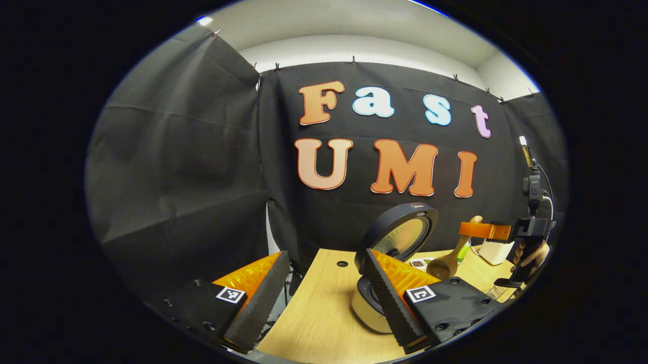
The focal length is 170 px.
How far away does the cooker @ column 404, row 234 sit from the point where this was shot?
37.0 centimetres
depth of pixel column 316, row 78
80.4 centimetres
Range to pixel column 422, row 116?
71.3 centimetres
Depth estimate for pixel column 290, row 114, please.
86.2 centimetres
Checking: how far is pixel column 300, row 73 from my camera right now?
81.4 centimetres
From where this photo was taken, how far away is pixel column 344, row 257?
78.3 centimetres
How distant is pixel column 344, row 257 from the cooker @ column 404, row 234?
51.9 centimetres
